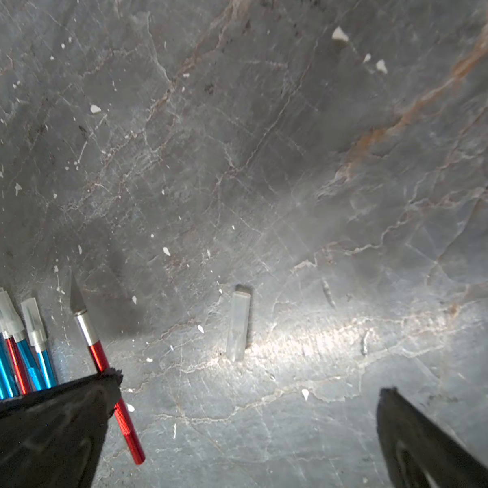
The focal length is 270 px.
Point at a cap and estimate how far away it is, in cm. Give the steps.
Location: (36, 332)
Opposite edges: (27, 299), (40, 350)
Apparent span = √((40 − 27)² + (350 − 299)²) = 53 px
Physical span ≈ 4.7 cm
Depth = focal length × physical span / apparent span = 270 × 4.7 / 53 = 23.9 cm
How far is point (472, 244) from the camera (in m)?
0.129
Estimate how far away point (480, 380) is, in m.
0.140
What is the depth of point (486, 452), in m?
0.145
